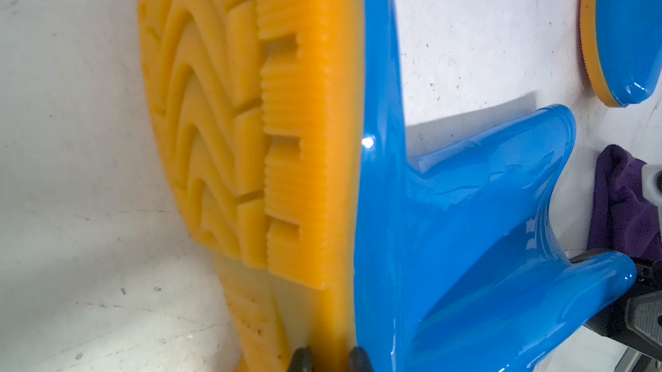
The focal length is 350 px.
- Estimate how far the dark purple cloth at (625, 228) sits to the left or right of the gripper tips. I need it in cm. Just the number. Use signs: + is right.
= +28.7
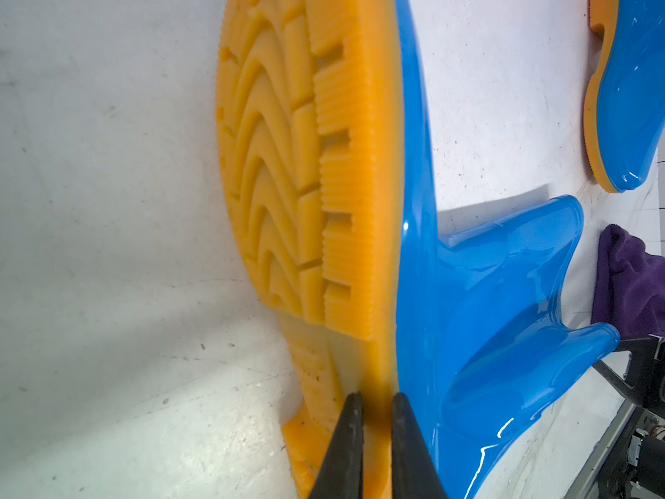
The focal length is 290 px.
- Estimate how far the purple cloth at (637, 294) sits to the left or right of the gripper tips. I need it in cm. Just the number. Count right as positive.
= +30.3
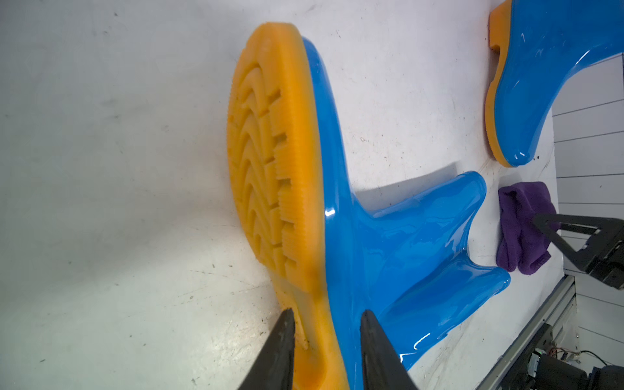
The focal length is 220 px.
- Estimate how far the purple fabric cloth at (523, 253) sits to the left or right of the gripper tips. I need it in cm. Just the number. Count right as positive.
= +30.7
